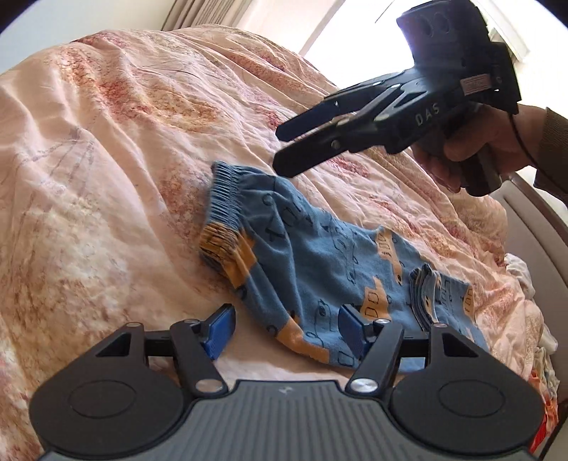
Query: Where in the image can you see the gathered waistband?
Result: (x=223, y=198)
Query: More than 10 inches between the camera and the point at (x=390, y=225)?
Result: Yes
Query: At which pixel can you see the peach floral duvet, and how far away, in inches?
Result: (x=106, y=159), 6.0 inches
Query: What's the depth of the point at (x=255, y=184) in this frame? Reply in plain English.
Result: The camera is 7.9 inches from the point at (x=255, y=184).
